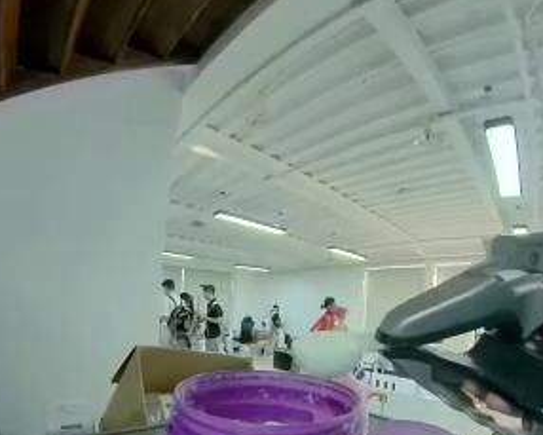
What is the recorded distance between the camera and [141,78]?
4.972ft

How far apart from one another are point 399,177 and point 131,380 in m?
2.999

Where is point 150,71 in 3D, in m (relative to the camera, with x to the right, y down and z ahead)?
(-0.646, -0.838, 1.558)

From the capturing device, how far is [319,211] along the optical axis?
13.224 ft

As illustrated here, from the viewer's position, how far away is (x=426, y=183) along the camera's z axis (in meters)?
2.957

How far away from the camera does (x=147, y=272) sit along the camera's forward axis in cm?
141.7

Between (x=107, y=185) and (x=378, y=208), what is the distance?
3307mm

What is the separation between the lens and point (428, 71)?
1.475m

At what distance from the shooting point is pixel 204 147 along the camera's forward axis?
7.971 ft

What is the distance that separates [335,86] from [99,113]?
142.7 cm

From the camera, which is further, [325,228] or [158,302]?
[325,228]

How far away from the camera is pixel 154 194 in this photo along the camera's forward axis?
4.982 ft

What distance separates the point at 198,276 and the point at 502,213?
15.713 feet

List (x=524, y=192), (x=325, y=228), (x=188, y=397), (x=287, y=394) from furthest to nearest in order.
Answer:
(x=325, y=228) > (x=524, y=192) > (x=287, y=394) > (x=188, y=397)

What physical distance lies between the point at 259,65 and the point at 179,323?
11.462 ft

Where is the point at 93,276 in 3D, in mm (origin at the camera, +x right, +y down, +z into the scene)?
(-833, 230, 1211)

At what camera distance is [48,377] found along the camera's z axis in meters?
0.946

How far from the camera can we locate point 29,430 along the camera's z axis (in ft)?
2.638

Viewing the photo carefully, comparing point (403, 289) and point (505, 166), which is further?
point (403, 289)

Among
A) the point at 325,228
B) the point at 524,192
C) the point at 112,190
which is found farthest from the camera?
the point at 325,228

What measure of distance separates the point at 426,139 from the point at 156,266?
1.819 metres

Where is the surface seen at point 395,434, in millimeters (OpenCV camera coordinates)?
(241, 389, 404)

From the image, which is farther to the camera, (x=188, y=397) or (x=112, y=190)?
(x=112, y=190)
